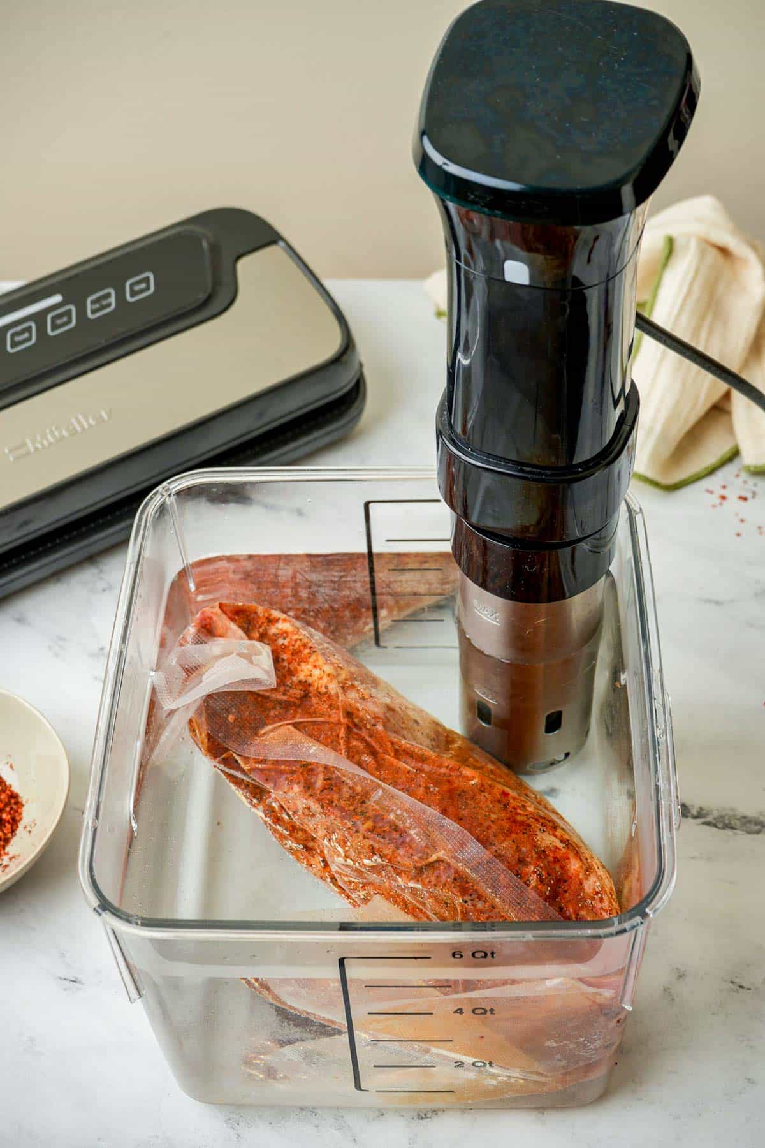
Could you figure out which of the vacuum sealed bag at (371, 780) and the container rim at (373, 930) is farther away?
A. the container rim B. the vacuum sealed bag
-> B
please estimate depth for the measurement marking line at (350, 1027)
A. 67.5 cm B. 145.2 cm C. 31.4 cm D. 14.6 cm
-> A
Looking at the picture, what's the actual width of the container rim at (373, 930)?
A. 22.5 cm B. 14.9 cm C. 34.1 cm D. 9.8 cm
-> A
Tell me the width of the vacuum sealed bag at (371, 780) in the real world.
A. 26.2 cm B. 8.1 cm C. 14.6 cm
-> B
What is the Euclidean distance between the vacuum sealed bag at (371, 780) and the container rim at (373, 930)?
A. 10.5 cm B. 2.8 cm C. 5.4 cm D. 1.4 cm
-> A
